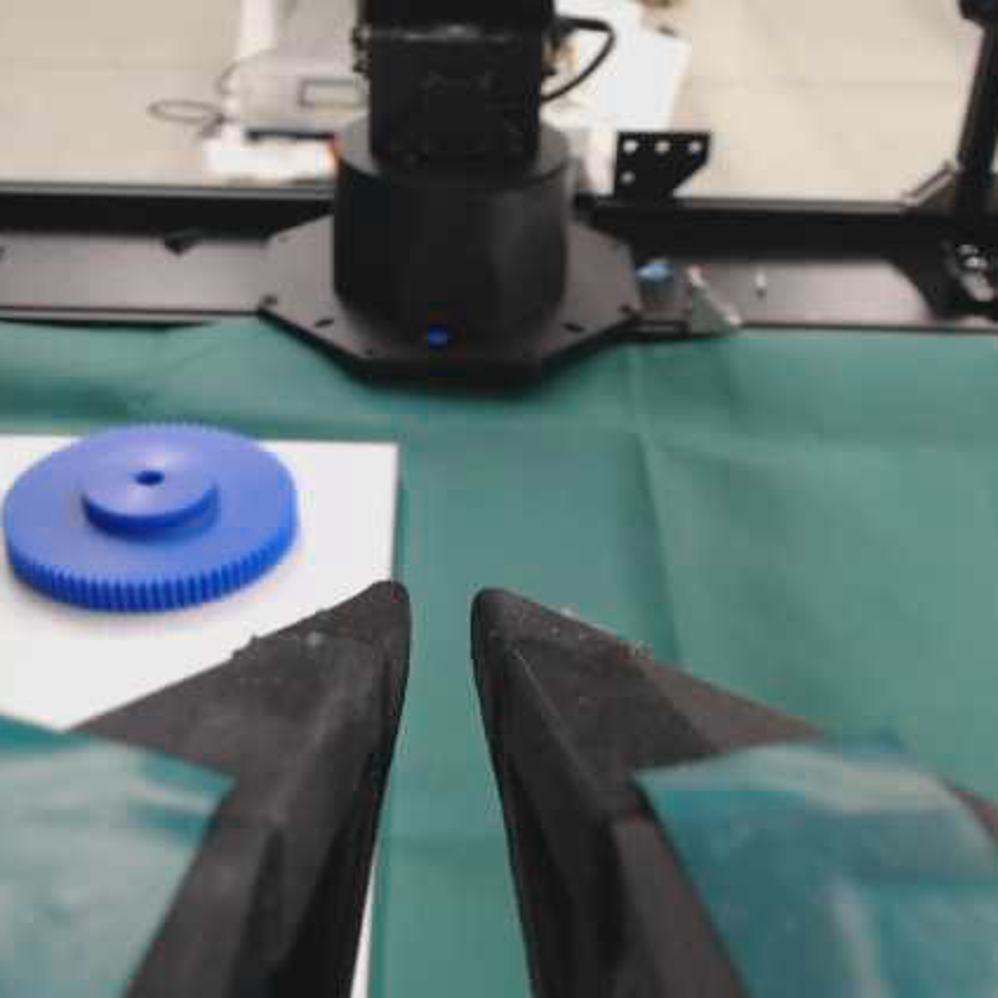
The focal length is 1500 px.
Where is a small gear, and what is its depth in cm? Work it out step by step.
Pixel: (142, 519)
Opposite edges: (3, 519), (295, 519)
Span in pixels = 295 - 3 = 292 px
Physical span ≈ 9.5 cm
Distance from the camera = focal length · physical span / span in pixels = 1500 · 9.5 / 292 = 48.8 cm
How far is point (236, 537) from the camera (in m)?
0.485
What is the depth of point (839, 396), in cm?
61.3
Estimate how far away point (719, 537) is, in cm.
52.5
